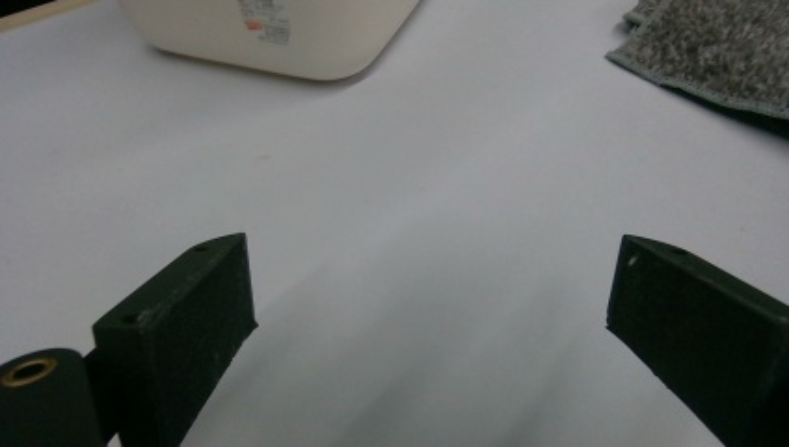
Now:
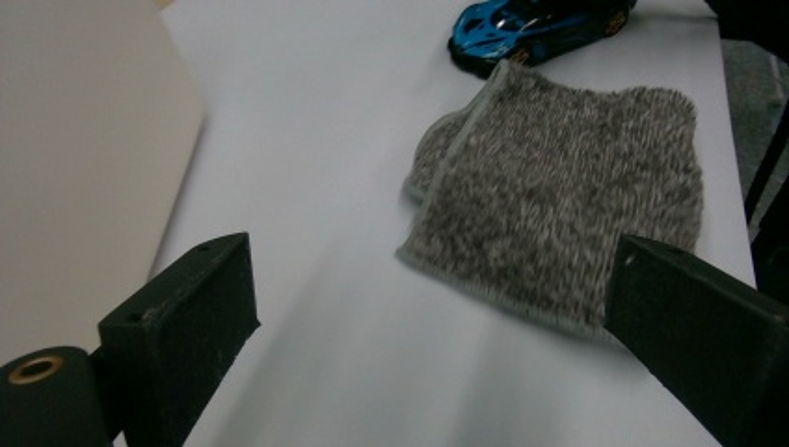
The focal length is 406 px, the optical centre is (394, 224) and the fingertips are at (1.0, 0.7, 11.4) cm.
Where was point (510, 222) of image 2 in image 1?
[732, 32]
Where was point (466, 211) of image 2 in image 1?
[688, 24]
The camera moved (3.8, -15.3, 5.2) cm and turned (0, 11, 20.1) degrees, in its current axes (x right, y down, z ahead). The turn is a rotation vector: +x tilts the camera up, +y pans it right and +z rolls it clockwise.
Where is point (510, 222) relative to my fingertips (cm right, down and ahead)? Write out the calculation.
Same point in image 1: (732, 32)
Lens distortion: small
Without the rotation = (732, 32) rotated by (0, -11, -20.1) degrees = (545, -28)
Shift in y = -28 - 222 = -250 px
Pixels from centre = -28 - 224 = -252 px
Depth = (focal length × move down - pixels from centre × move ahead) / shift = (406 × (-15.3) - (-252) × 5.2) / (-250) = (-6211.8 - (-1310.4)) / (-250) = -4901.4 / (-250) = 19.6 cm
Right of the camera = (x - centre x) × depth / focal length = (510 - 394) × 19.6 / 406 = 5.6 cm
Down from the camera = (y - centre y) × depth / focal length = (222 - 224) × 19.6 / 406 = -0.1 cm
Offset = (right, down, depth) - fingertips = (5.6, -0.1, 19.6) - (1.0, 0.7, 11.4) = (4.6, -0.8, 8.2) cm
Would closing now pinch that exact spot? no
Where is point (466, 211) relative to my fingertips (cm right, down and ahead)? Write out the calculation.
Same point in image 1: (688, 24)
Lens distortion: small
Without the rotation = (688, 24) rotated by (0, -11, -20.1) degrees = (509, -26)
Shift in y = -26 - 211 = -237 px
Pixels from centre = -26 - 224 = -250 px
Depth = (focal length × move down - pixels from centre × move ahead) / shift = (406 × (-15.3) - (-250) × 5.2) / (-237) = (-6211.8 - (-1300)) / (-237) = -4911.8 / (-237) = 20.7 cm
Right of the camera = (x - centre x) × depth / focal length = (466 - 394) × 20.7 / 406 = 3.7 cm
Down from the camera = (y - centre y) × depth / focal length = (211 - 224) × 20.7 / 406 = -0.7 cm
Offset = (right, down, depth) - fingertips = (3.7, -0.7, 20.7) - (1.0, 0.7, 11.4) = (2.7, -1.4, 9.3) cm
Would closing now pinch that exact spot? no
